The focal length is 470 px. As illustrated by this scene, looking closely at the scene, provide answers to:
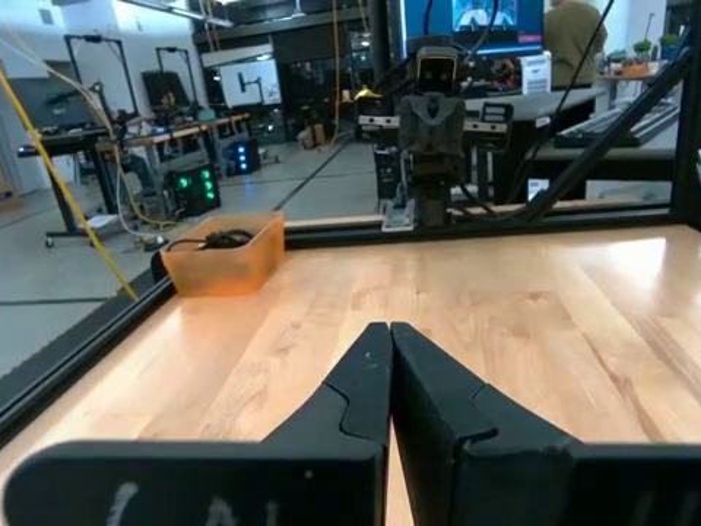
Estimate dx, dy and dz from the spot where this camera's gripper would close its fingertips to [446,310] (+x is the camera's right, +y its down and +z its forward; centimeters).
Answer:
(9.6, 3.2, 40.8)

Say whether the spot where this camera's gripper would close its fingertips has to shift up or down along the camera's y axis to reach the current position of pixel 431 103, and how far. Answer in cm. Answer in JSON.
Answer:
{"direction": "up", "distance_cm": 19.8}

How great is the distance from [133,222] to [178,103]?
1.565m

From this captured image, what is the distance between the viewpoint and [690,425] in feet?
1.042

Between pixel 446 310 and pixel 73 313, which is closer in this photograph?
pixel 446 310

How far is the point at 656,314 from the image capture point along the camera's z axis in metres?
0.459

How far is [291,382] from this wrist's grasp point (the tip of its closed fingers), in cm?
32.9

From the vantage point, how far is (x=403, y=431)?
8.7cm

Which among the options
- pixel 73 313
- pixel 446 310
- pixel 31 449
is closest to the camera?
pixel 31 449

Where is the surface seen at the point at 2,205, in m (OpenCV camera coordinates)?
(-4.035, -0.669, 5.363)

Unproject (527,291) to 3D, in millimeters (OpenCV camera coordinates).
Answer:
(201, 32, 538)

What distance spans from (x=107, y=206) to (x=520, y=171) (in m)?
4.476

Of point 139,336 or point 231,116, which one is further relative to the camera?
point 231,116

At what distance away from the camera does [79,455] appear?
1.37 inches

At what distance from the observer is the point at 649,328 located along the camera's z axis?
1.436 ft

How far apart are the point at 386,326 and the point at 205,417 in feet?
1.081

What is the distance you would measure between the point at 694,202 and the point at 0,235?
583.0cm

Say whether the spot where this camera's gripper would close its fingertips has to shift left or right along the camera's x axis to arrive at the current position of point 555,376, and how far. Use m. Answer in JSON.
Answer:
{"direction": "right", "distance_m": 0.159}

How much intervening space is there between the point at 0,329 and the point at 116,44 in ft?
11.931

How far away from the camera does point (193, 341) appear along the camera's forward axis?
514 millimetres

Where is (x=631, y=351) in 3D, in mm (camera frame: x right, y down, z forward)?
(242, 76, 408)

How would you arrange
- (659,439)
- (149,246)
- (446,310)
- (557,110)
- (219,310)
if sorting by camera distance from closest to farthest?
(659,439)
(446,310)
(219,310)
(557,110)
(149,246)

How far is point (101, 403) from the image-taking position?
1.368 feet

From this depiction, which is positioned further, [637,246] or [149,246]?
[149,246]

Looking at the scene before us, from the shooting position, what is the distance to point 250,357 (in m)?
0.471

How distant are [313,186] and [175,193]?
1.429 m

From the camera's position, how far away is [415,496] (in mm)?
81
